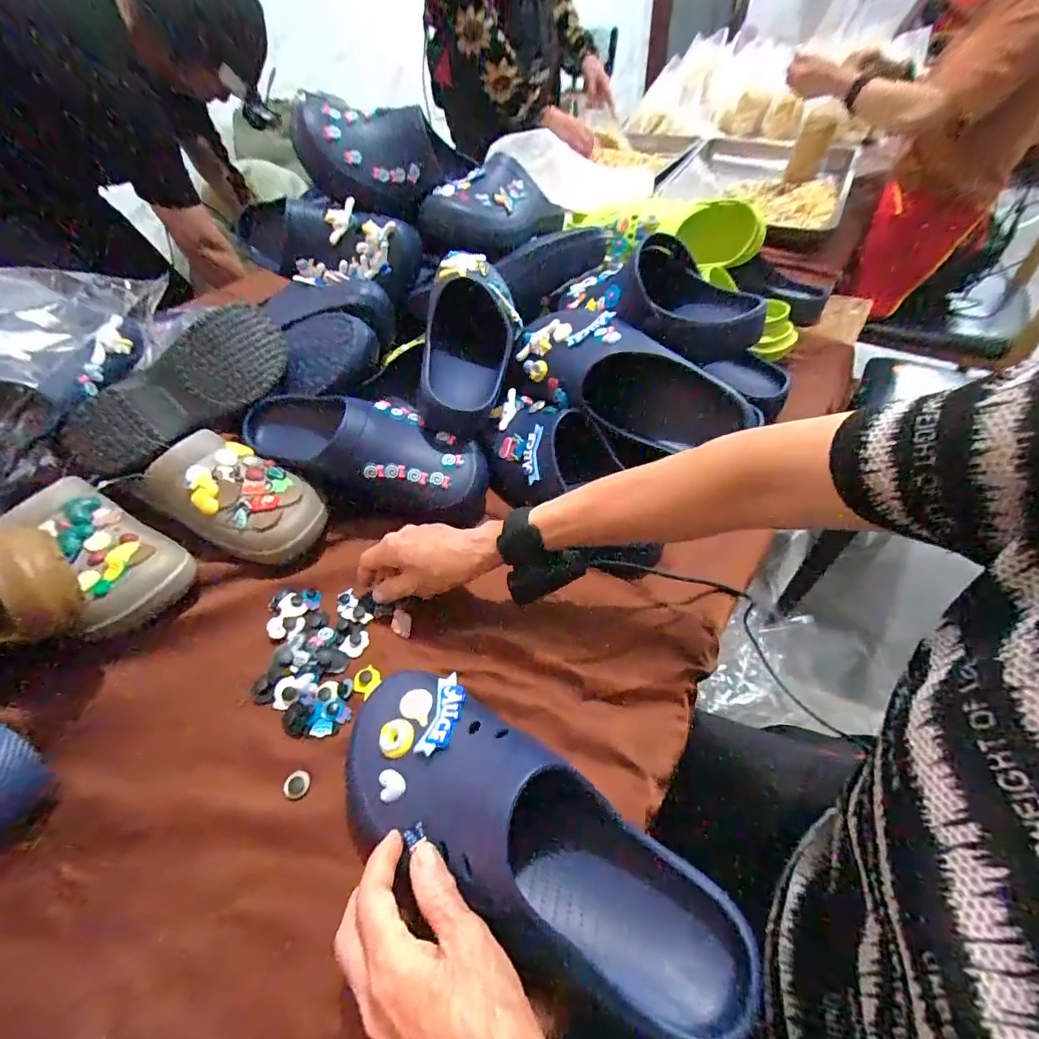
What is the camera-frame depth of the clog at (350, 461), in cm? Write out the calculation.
Edge pixels: (243, 421), (489, 485)
True span parallel to the image plane ≈ 28.7 cm
Span in pixels = √((489 − 243)² + (485 − 421)²) = 254 px
Focal length ≈ 480 px
Distance from the camera = focal length × true span ÷ span in pixels = 480 × 28.7 ÷ 254 = 54.2 cm
